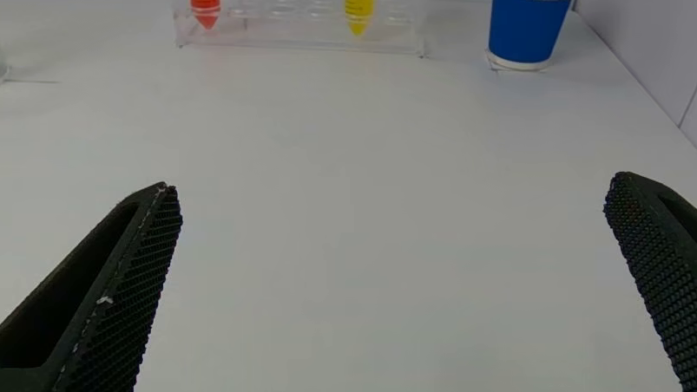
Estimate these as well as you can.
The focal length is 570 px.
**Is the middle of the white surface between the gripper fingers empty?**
Yes, there is nothing on the surface between them.

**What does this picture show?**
Two black textured gripper fingers reach over a white surface, with a clear rack holding coloured tubes and a blue cup at the far side.

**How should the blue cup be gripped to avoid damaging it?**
Gently, around its sides

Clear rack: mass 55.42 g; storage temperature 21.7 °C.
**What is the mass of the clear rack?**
55.42 g

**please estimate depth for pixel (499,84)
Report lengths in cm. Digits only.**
50.0

